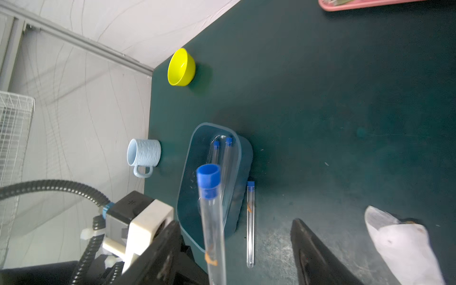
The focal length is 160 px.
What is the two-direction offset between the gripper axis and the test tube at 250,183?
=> right by 0.032 m, down by 0.143 m
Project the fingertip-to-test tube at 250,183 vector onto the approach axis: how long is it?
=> 0.205 m
